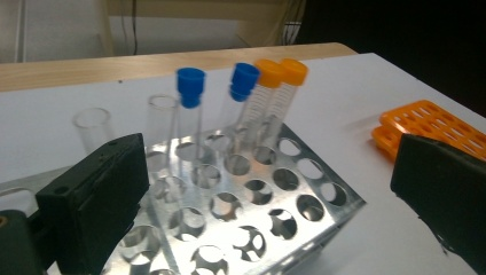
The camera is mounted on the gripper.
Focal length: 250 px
(1) How much distance separates the camera from the blue cap seen at (191, 76)?
1: 0.13 m 2: 0.29 m 3: 0.06 m
Solution: 1
(2) Confirm or deny: the blue cap seen at (191, 76) is wider than 0.03 m.
1: Yes 2: No
Solution: 2
